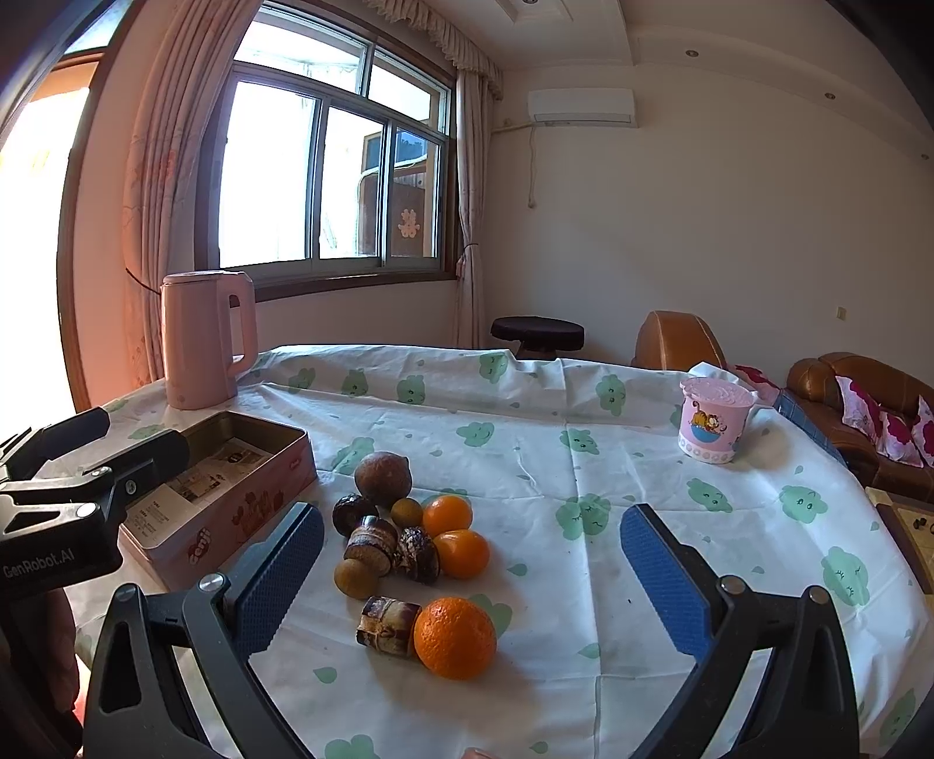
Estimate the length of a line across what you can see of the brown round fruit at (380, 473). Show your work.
Physical size: about 4.7 cm
Opposite edges: (362, 460), (408, 494)
Size in the image = sqrt((408 - 362)^2 + (494 - 460)^2) = 57 px
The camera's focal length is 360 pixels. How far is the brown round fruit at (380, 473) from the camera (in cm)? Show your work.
Depth = focal length * physical size / size in the image = 360 * 4.7 / 57 = 29.7 cm
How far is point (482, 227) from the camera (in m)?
2.52
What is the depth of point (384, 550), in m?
0.22
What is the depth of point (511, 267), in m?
2.54
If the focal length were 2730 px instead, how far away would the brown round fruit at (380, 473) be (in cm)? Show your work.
Depth = focal length * physical size / size in the image = 2730 * 4.7 / 57 = 225.1 cm
